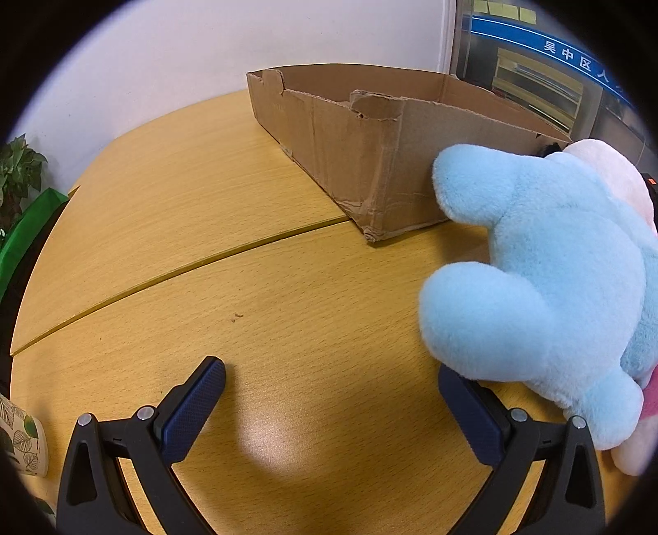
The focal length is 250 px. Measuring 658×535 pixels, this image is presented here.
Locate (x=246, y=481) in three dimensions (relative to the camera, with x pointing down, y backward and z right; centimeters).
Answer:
(10.0, -9.5, -4.3)

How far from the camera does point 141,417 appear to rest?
0.197 feet

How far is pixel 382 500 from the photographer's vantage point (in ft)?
0.296

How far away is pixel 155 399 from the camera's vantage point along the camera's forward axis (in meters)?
0.112

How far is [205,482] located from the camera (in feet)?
0.300

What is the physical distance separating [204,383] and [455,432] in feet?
0.420

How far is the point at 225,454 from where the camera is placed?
4.01 inches

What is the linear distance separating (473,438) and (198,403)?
0.107 meters

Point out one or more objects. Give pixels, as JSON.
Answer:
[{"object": "open cardboard box", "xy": [353, 136]}, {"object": "paper cup", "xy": [23, 439]}]

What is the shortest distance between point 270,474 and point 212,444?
3.5 centimetres

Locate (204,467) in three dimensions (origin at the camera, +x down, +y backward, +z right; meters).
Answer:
(0.097, -0.096, -0.068)

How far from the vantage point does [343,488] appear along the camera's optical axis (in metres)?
0.095

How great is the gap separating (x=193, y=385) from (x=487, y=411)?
0.111 meters

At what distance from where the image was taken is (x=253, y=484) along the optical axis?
94 millimetres

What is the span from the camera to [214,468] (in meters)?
0.097
